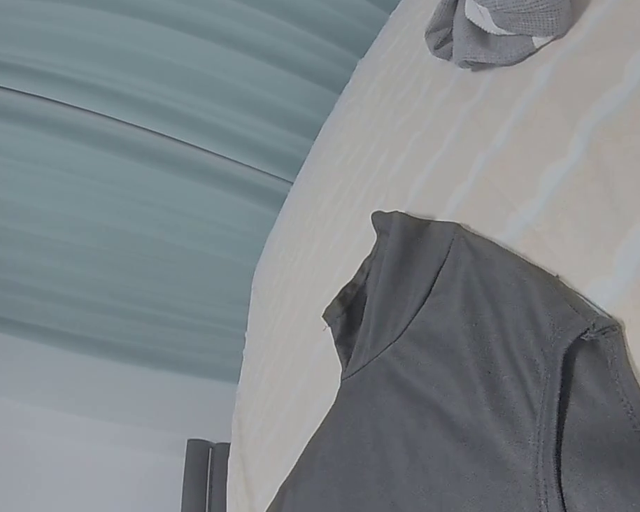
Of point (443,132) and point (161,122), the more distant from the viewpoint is point (161,122).
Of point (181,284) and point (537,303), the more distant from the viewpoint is point (181,284).
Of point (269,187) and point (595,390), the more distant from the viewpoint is point (269,187).
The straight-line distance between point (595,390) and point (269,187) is one hundred sixty-eight centimetres.
